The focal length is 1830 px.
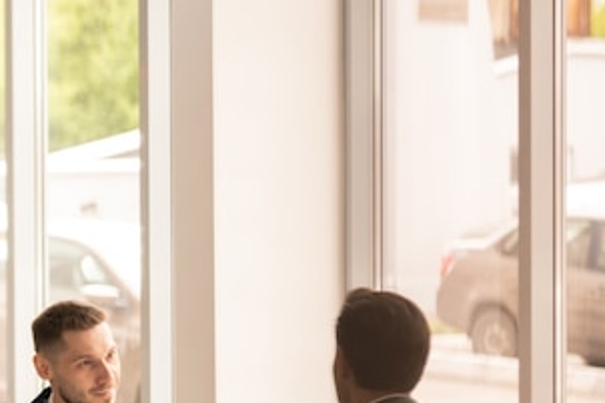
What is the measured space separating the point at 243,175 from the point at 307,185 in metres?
0.26

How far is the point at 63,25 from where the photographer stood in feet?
22.4

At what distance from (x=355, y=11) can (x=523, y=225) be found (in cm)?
71

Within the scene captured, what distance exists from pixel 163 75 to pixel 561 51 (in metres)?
2.40

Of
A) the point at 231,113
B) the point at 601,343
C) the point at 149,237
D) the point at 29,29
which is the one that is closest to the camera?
the point at 601,343

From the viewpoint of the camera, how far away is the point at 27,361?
690cm

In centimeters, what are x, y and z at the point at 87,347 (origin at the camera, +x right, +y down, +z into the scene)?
(-49, 33, 420)

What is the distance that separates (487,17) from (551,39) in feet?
0.71

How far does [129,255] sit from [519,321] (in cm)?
263

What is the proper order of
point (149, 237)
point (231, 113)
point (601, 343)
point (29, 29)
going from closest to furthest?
point (601, 343) → point (231, 113) → point (149, 237) → point (29, 29)

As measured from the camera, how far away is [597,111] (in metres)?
3.78

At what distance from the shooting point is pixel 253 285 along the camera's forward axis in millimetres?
4502

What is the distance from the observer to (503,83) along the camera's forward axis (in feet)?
13.3

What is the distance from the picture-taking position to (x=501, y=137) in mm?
4035

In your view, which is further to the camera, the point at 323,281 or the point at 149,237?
the point at 149,237

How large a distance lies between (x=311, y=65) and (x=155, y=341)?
1.65 meters

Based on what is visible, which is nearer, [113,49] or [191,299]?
[191,299]

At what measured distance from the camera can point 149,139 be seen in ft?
19.7

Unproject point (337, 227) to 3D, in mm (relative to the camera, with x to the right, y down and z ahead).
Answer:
(82, 61, 4297)

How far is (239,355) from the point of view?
180 inches

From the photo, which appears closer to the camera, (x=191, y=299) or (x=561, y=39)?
(x=561, y=39)

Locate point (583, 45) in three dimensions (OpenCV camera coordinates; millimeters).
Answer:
(592, -329, 3845)

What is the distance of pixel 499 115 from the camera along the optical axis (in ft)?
13.3
